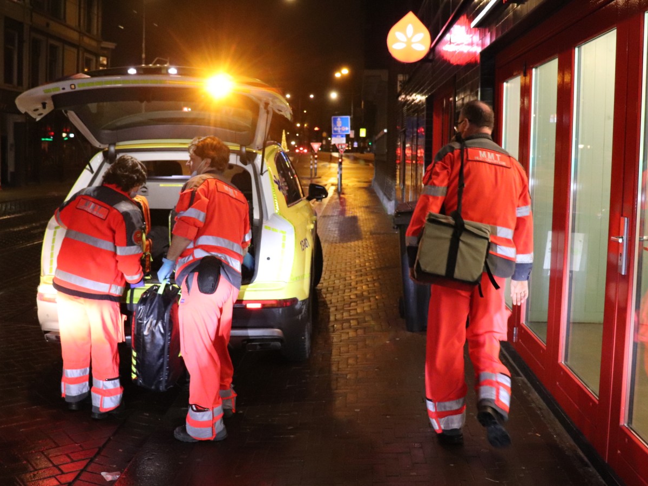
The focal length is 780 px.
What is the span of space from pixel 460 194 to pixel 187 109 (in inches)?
117

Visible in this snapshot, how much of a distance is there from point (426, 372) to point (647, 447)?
1224mm

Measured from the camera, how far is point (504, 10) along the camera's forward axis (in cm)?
631

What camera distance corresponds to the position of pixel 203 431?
178 inches

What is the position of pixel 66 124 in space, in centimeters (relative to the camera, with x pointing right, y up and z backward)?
(-1333, 614, -3999)

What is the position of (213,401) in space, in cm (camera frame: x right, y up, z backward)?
(-65, -92, -453)

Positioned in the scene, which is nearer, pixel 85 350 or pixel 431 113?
pixel 85 350

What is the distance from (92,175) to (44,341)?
6.39ft

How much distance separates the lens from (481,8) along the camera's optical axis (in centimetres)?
717

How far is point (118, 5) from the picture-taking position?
152ft

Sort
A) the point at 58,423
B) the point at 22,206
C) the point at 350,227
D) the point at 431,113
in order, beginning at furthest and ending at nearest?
the point at 22,206 → the point at 350,227 → the point at 431,113 → the point at 58,423

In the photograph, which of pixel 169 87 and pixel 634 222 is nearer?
pixel 634 222

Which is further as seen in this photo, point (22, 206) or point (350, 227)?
point (22, 206)

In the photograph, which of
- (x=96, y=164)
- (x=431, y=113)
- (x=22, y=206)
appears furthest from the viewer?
(x=22, y=206)

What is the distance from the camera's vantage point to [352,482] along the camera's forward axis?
4.03 metres

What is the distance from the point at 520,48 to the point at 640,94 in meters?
2.51

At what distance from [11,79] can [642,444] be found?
114 feet

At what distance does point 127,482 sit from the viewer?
13.2 feet

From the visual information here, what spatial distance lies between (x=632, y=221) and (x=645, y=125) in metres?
0.47

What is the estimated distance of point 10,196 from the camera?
89.8ft

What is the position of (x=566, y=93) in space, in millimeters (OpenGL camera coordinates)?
(1523, 938, -4951)

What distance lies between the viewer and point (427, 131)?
12.5 metres

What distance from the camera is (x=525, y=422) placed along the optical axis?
16.1 ft
